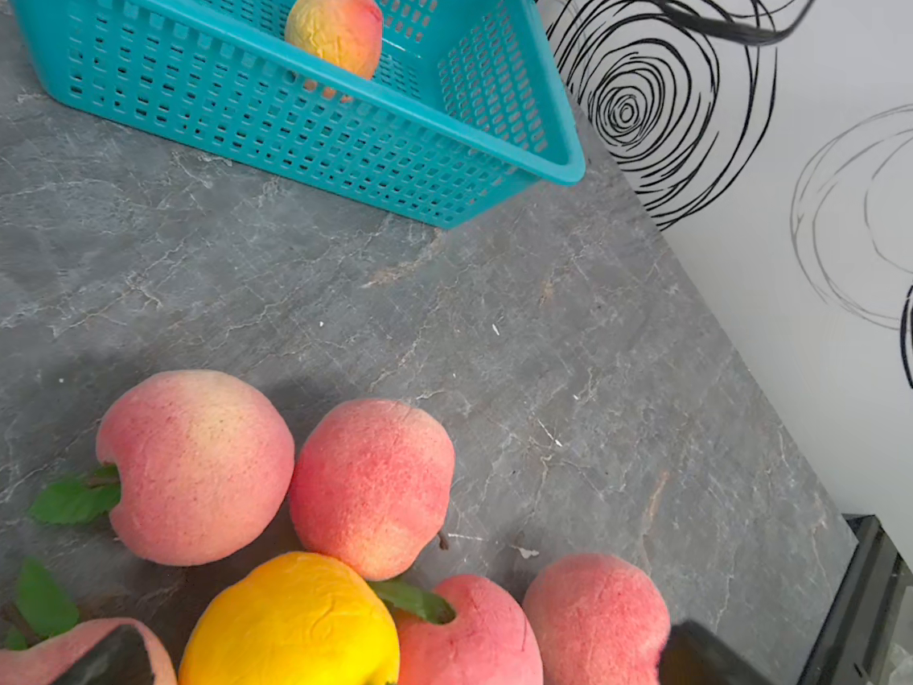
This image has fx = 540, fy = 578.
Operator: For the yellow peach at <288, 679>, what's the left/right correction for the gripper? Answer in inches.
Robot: In the left-right direction, the yellow peach at <288, 679> is displaced from the claw by 1.5 in to the left.
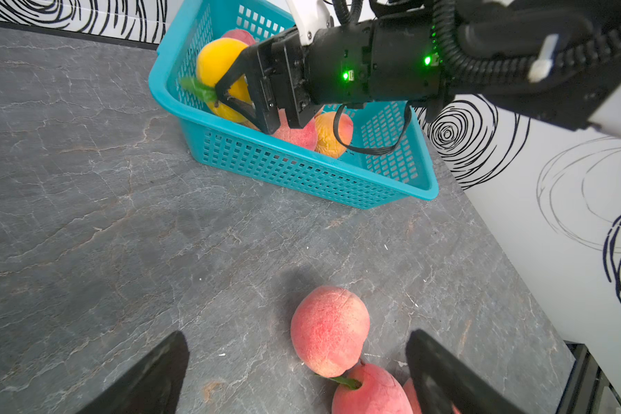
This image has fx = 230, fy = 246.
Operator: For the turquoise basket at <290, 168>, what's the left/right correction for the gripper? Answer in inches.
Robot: In the left-right direction, the turquoise basket at <290, 168> is displaced from the claw by 0.3 in to the left.
